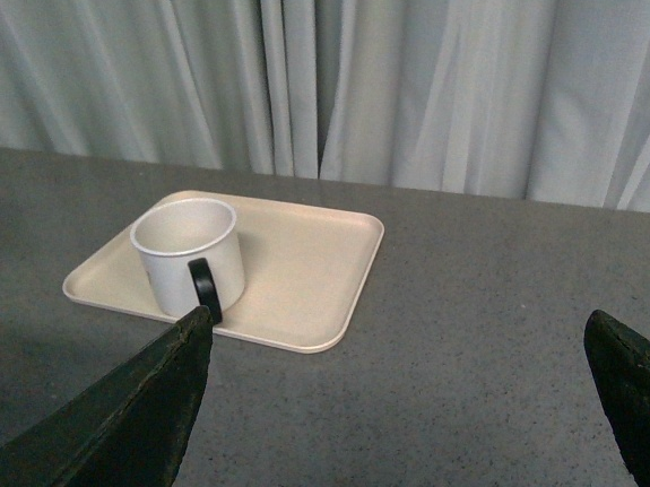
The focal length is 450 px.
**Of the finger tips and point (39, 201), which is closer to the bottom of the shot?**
The finger tips.

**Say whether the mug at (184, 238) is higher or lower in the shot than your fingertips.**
Higher.

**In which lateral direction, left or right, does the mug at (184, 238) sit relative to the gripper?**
Left.

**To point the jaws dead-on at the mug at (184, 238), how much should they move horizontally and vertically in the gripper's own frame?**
18.6 centimetres to the left, 17.0 centimetres down.

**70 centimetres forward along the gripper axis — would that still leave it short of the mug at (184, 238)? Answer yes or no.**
No.

